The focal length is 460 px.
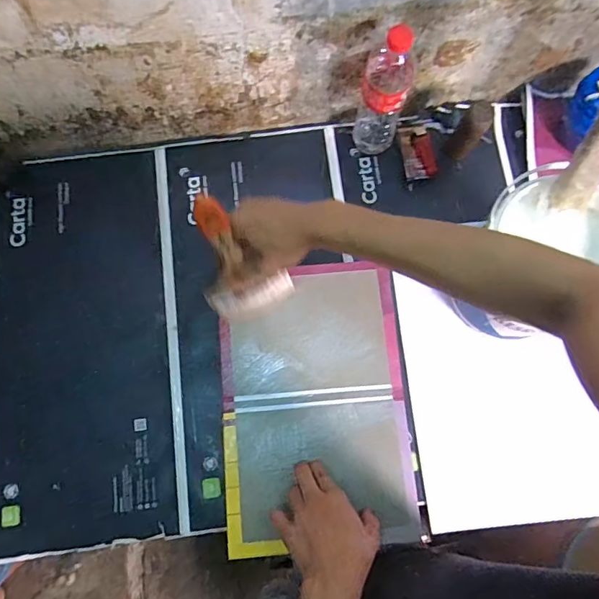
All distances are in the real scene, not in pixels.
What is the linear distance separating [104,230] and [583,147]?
67.7 centimetres

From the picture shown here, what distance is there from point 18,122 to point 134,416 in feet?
1.603

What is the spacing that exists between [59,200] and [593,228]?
79.0 centimetres

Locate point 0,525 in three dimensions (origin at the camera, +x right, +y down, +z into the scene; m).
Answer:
(-0.422, 0.318, 0.647)

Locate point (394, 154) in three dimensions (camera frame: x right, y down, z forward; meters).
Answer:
(0.155, -0.236, 0.747)

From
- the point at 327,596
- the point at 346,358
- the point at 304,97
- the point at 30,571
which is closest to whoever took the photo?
the point at 327,596

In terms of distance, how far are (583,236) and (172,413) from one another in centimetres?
61.0

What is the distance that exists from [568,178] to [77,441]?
733mm

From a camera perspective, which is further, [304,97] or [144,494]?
[304,97]

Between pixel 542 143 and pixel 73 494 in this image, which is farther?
pixel 542 143

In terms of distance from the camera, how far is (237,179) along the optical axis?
760 mm

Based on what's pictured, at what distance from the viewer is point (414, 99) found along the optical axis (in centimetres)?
76.1

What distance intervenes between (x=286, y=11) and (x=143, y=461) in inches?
24.80

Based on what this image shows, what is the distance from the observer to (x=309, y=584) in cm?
43.2

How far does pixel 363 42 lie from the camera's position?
0.626 m

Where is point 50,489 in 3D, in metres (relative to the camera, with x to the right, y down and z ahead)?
(-0.356, 0.271, 0.656)

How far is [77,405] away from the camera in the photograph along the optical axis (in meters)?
0.690

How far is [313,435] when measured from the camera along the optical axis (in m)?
0.586

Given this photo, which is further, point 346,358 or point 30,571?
point 30,571

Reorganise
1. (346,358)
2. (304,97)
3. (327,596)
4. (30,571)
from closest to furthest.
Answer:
(327,596), (346,358), (304,97), (30,571)

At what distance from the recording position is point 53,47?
58.1cm

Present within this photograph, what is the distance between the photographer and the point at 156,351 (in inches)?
27.67

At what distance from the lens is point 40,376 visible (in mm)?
697
